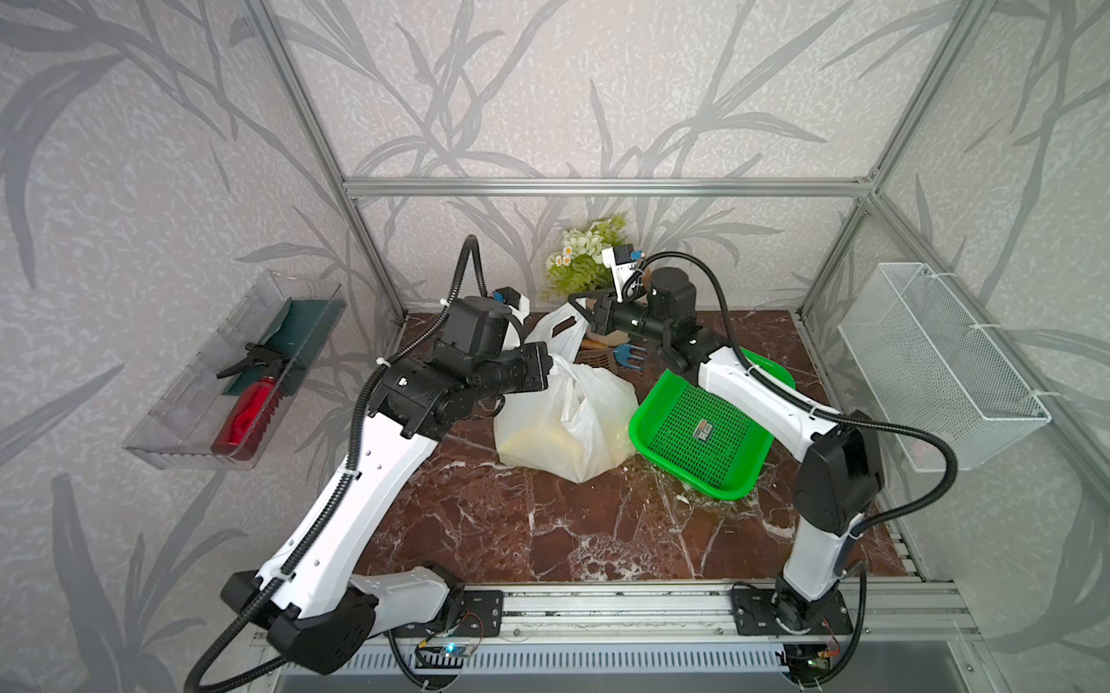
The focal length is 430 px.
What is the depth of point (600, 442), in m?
0.823
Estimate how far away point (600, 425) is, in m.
0.796
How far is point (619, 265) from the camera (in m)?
0.690
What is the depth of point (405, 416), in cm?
41.5
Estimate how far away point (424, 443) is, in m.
0.428
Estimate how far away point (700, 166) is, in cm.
94.9
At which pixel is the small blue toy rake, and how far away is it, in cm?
(620, 353), 111.3 cm
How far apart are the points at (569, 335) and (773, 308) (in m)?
0.784
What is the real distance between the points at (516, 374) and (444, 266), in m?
0.708
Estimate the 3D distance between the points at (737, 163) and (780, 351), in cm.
49.9
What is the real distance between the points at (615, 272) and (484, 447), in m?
0.517
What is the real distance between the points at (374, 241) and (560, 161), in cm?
50.9
